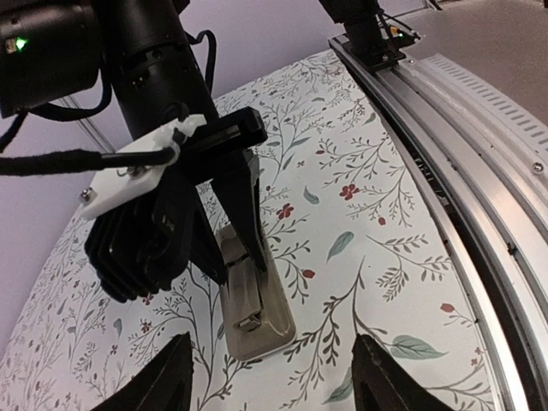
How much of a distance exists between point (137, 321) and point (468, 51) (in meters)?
0.561

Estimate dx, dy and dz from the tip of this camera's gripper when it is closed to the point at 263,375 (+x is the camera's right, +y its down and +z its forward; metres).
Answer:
(-0.006, 0.063, 0.077)

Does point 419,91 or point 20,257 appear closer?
point 419,91

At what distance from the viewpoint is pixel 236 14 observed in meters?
0.597

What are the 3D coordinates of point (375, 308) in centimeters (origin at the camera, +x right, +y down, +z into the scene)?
(6.6, 6.8, 17.0)

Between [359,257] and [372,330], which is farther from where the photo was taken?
[359,257]

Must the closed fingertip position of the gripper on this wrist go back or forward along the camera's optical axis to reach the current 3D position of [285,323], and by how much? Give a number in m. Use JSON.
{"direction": "forward", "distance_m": 0.083}

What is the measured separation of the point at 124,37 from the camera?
0.137 metres

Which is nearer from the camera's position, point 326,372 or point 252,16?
point 326,372

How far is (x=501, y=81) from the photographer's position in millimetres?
255

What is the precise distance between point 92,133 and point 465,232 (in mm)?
952

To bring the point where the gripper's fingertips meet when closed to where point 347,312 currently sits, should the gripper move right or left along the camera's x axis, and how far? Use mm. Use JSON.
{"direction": "right", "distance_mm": 49}

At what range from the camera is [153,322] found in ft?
0.813

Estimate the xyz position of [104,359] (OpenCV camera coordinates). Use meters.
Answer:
(-0.173, 0.163, 0.239)

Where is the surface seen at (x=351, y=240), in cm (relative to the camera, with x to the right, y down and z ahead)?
(6.2, 3.0, 21.8)

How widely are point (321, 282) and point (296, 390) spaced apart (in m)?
0.079

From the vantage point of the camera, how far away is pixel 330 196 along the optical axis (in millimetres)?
263

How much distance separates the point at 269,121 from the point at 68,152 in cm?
38.5

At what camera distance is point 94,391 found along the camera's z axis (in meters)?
0.211

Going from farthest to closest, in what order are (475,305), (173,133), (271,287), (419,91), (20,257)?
(20,257) → (419,91) → (271,287) → (475,305) → (173,133)

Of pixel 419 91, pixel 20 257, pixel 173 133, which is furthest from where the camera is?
pixel 20 257

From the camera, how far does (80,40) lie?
0.355 feet

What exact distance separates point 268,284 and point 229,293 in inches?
1.20

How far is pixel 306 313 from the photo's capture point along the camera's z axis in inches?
7.51

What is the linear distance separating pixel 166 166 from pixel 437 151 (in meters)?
0.237

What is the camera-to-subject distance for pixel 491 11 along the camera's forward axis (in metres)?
0.412

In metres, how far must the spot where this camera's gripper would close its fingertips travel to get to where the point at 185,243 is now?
0.048
